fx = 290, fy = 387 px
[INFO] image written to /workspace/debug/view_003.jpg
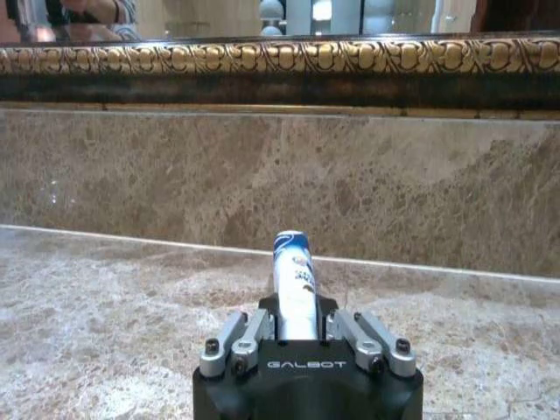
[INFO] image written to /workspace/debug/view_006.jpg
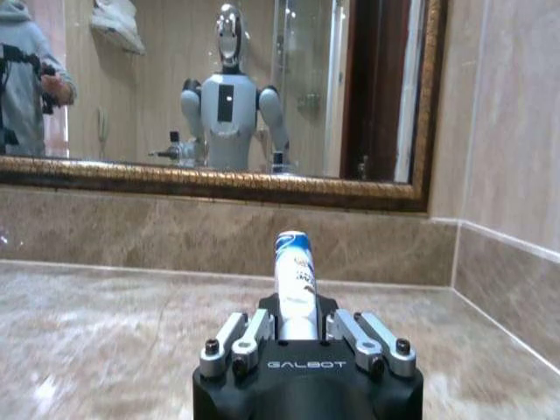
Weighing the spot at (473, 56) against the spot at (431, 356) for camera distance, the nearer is the spot at (431, 356).
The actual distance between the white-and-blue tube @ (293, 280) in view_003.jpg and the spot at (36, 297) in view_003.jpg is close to 245 millimetres.
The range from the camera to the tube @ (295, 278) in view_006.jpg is 219 millimetres.
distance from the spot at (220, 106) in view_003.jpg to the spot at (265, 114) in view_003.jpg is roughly 53 millimetres
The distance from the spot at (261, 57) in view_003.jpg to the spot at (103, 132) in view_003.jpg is 217 millimetres.
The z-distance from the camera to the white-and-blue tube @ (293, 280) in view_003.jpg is 218 millimetres.
